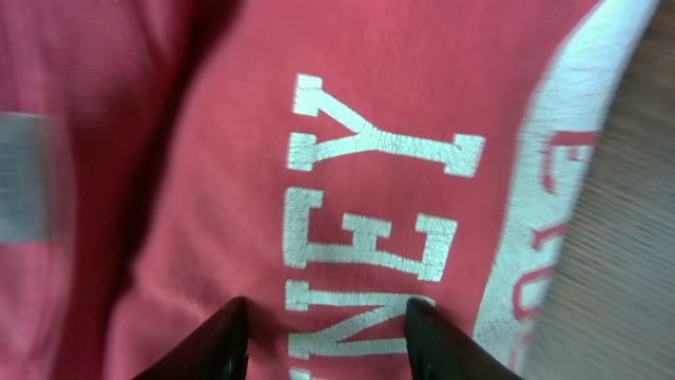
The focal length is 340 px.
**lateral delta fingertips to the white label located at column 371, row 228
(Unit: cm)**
Right: 1.0 cm

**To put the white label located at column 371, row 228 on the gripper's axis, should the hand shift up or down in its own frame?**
Up

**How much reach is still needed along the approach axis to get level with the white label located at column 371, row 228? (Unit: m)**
About 0.007 m

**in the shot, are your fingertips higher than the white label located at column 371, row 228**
No

